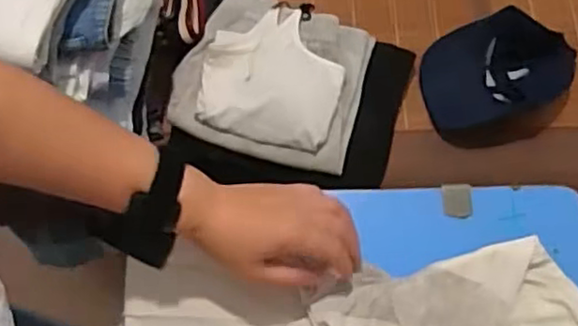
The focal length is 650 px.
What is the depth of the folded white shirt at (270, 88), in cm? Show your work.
Edge pixels: (200, 79), (344, 79)
Physical span ~ 20.1 cm
Span in the image = 344 - 200 = 144 px
Depth = focal length * physical span / span in the image = 650 * 20.1 / 144 = 90.7 cm
